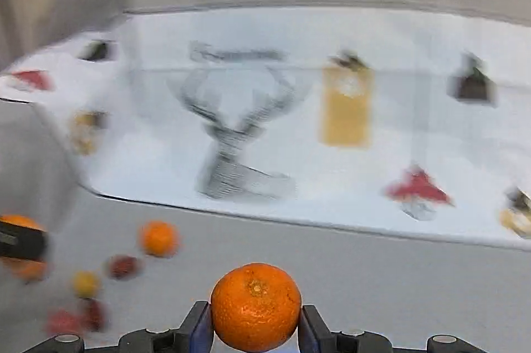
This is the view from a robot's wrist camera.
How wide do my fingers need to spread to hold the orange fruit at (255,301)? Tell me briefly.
Something like 0.03 m.

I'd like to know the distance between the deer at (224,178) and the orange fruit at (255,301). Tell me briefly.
0.41 m

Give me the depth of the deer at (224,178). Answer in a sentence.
It's 0.54 m away.

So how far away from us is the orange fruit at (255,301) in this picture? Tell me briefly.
Looks like 0.13 m.

